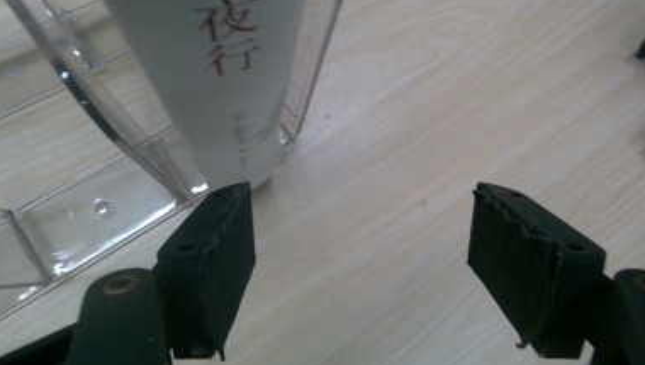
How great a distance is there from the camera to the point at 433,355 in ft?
0.741

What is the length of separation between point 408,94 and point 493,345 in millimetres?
177

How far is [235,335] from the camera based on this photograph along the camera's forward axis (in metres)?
0.210

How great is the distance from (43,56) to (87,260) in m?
0.123

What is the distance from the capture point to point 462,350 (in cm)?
22.9

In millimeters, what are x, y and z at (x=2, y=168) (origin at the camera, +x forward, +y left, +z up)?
(202, 175, 7)

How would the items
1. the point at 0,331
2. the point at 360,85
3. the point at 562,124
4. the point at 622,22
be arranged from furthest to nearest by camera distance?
the point at 622,22, the point at 562,124, the point at 360,85, the point at 0,331

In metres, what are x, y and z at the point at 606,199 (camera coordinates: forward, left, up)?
(0.271, -0.213, -0.013)

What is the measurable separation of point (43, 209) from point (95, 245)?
3.4 cm

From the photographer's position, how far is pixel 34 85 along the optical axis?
21.4 centimetres

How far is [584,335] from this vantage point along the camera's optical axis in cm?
6.9

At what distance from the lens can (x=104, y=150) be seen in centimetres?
21.5

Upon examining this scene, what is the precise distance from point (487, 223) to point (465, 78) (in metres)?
0.210

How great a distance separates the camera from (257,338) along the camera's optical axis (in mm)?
211

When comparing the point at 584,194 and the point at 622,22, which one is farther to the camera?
the point at 622,22

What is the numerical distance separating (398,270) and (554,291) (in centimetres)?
16.9

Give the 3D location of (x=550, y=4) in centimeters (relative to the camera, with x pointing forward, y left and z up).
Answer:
(30.1, -18.9, 14.8)

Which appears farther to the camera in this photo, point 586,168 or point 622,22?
point 622,22

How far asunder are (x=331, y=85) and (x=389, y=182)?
0.076 m

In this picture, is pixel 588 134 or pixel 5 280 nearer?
pixel 5 280

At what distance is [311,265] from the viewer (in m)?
0.225

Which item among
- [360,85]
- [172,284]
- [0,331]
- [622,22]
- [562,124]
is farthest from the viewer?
[622,22]

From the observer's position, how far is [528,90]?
0.279 m
